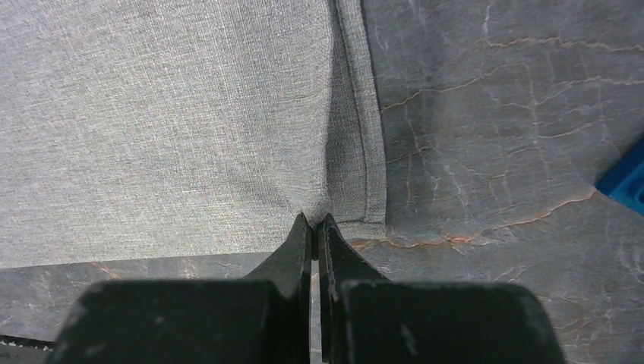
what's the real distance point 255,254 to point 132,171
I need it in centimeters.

Approximately 8.0 centimeters.

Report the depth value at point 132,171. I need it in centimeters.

Approximately 17.5 centimeters.

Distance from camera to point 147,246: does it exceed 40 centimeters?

No.

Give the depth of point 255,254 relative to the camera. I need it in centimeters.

Approximately 18.3 centimeters.

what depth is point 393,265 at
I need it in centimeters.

Approximately 16.9 centimeters.

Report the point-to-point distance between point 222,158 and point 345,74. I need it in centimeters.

Approximately 7.2 centimeters.

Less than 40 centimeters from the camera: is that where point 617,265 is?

Yes.

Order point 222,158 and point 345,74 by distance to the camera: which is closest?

Point 345,74.

